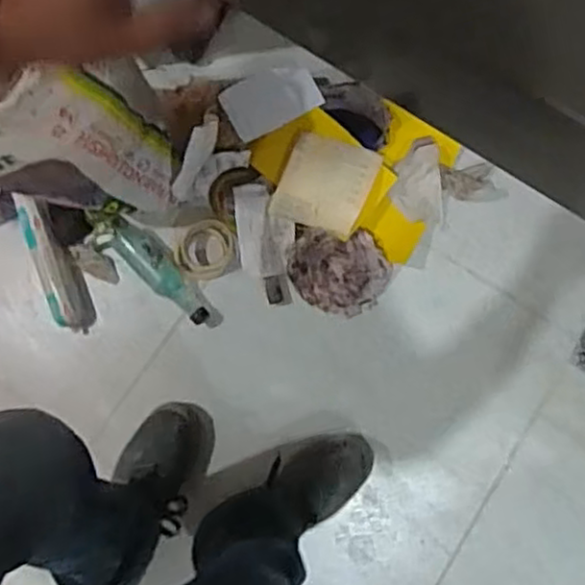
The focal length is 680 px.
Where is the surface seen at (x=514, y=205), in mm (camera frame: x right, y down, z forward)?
(409, -161, 1197)

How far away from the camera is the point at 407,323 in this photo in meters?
1.236

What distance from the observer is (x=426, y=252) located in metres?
1.228

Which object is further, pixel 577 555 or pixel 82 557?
pixel 577 555

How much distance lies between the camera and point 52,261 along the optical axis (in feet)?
4.325

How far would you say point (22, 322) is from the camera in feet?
4.320

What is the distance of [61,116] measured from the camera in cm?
93.6

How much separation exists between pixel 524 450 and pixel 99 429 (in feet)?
2.400

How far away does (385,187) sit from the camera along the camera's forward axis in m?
1.225

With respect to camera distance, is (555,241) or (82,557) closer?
(82,557)

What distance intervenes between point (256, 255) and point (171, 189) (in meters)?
0.191

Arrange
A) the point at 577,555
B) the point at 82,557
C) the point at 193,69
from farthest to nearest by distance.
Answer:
the point at 193,69 > the point at 577,555 > the point at 82,557

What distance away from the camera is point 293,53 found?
4.307ft

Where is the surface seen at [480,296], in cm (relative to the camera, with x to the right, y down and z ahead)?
(34.4, 0.3, 121.3)

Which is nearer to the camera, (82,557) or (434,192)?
(82,557)

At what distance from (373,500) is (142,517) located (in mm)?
366

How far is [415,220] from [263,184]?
28.4 cm

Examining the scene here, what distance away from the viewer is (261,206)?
1.242 meters

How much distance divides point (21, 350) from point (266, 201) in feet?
1.634

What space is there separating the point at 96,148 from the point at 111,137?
0.106 ft

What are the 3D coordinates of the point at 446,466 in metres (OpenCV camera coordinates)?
(0.270, 0.287, 1.200)

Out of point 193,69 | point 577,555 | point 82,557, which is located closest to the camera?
point 82,557

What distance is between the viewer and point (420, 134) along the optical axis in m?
1.218
